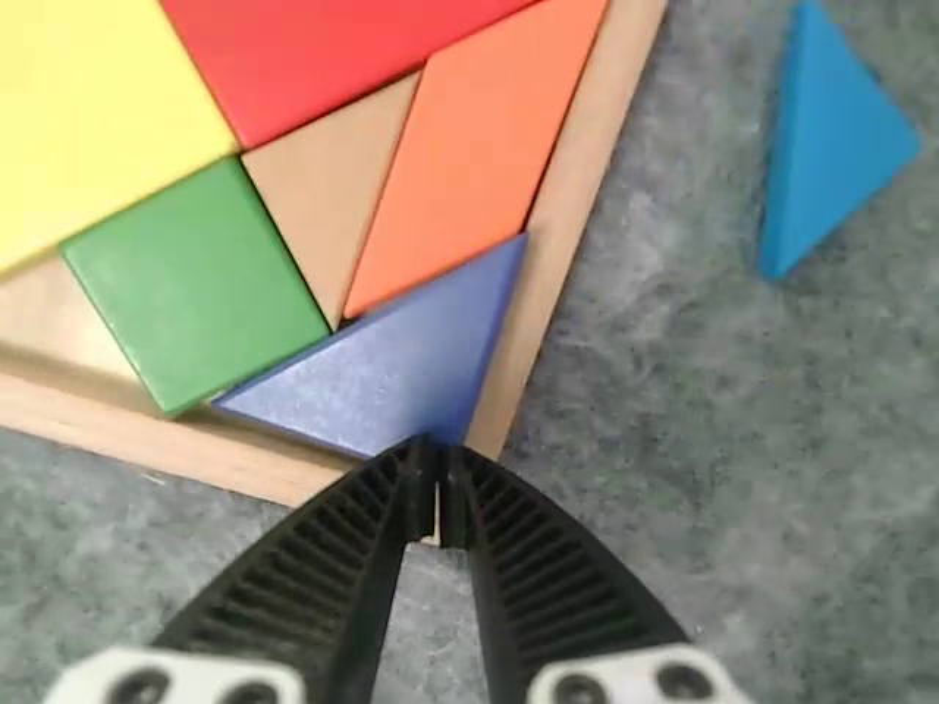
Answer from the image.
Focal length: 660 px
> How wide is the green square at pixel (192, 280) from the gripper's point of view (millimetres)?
I'd estimate 36 millimetres.
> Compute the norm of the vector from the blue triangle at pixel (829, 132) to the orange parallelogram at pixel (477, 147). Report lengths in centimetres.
approx 6.2 centimetres
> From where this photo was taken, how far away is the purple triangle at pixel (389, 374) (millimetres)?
It's about 124 millimetres away.
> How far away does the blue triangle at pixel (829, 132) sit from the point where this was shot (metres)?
Estimated at 0.118 metres.
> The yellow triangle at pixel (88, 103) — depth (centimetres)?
It's 11.4 centimetres away.
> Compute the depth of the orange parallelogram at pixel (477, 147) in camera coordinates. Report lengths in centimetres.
It's 11.7 centimetres away.
